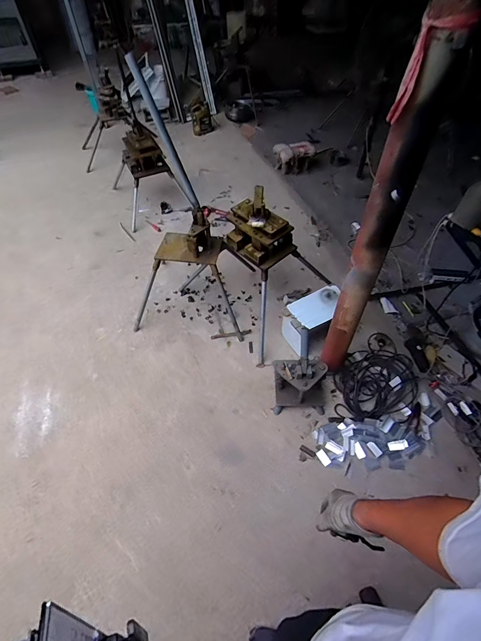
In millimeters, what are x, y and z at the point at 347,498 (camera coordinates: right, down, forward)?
(199, 329, 620)

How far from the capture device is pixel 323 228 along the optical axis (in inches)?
92.30

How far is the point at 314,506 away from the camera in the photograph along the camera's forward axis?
1.33 m

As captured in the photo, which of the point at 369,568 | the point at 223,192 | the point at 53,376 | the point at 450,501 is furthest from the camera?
the point at 223,192

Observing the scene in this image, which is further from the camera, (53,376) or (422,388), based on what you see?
(53,376)

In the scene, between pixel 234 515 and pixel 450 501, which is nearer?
pixel 450 501

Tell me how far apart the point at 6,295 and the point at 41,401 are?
0.86 meters

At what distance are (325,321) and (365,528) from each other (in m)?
1.02

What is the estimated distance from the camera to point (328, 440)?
1482 millimetres

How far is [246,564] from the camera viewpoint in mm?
1245

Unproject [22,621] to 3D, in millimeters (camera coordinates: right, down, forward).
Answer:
(-728, 1007, 1139)

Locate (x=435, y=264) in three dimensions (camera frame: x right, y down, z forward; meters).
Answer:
(1.203, -0.349, 2.045)

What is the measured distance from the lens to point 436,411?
5.042 ft

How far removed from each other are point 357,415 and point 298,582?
0.68 m

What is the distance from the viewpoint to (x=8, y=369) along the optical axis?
181.5 cm

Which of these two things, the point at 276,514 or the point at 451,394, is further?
the point at 451,394

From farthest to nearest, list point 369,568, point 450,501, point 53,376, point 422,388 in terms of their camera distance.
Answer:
point 53,376 > point 422,388 > point 369,568 > point 450,501

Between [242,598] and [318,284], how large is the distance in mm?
1534

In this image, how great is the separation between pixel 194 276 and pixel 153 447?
1.06m

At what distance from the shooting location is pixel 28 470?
1441 millimetres

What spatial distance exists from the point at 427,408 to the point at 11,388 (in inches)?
80.48

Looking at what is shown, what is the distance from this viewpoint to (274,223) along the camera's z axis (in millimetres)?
1531

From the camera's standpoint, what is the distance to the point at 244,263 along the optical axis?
80.29 inches
